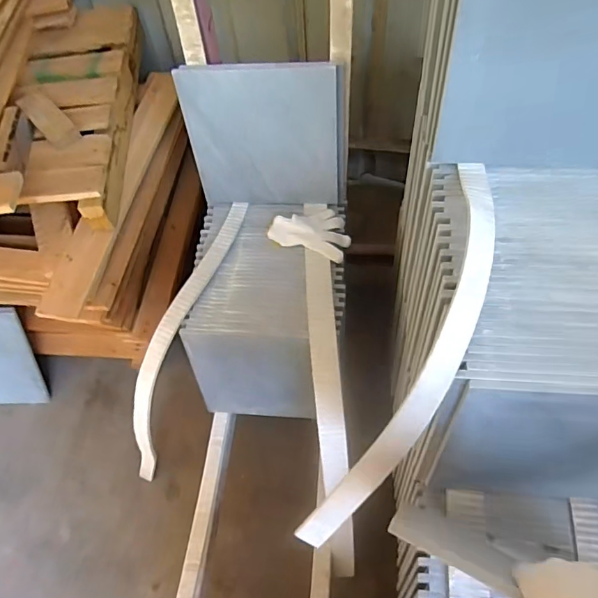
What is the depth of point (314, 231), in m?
1.029
